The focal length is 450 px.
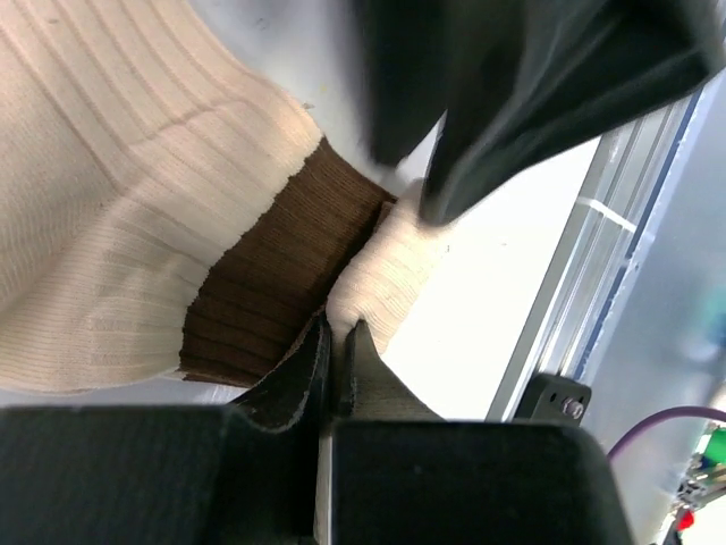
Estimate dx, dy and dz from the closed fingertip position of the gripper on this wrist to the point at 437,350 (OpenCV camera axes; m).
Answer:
(0.040, 0.016, 0.052)

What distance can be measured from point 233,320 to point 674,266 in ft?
1.161

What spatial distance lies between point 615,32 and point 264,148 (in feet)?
0.281

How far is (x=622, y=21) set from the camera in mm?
88

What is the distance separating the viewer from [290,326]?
141 millimetres

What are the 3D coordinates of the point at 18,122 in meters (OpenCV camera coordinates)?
(-0.070, -0.032, 0.090)

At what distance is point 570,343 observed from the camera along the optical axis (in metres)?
0.273

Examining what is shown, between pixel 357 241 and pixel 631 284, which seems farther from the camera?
pixel 631 284

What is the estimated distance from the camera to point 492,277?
0.210 metres

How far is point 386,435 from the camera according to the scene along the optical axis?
1.28 inches

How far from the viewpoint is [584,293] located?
26.6cm

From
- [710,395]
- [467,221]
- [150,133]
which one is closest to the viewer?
[150,133]

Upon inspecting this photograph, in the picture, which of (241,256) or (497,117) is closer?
(497,117)

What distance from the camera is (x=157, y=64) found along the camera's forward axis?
10.5cm

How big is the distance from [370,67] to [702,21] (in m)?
0.085

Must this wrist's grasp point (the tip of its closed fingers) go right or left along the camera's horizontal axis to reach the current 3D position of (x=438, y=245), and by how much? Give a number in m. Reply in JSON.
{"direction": "right", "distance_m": 0.031}

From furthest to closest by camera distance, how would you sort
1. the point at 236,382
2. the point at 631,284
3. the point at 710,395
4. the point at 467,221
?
the point at 710,395 → the point at 631,284 → the point at 467,221 → the point at 236,382

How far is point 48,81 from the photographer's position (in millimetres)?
93

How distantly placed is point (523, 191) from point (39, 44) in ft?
0.599

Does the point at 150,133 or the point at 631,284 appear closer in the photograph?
the point at 150,133

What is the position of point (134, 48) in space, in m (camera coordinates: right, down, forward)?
(-0.052, -0.052, 0.101)

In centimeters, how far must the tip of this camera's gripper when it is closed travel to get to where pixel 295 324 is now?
1.7

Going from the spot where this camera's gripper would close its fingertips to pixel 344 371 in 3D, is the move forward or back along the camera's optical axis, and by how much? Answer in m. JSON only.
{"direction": "back", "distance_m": 0.053}

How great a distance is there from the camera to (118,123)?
0.339 ft

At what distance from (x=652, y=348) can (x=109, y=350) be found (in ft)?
1.320

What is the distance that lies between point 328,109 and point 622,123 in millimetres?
80

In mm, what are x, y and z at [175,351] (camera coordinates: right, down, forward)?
(-48, 20, 115)
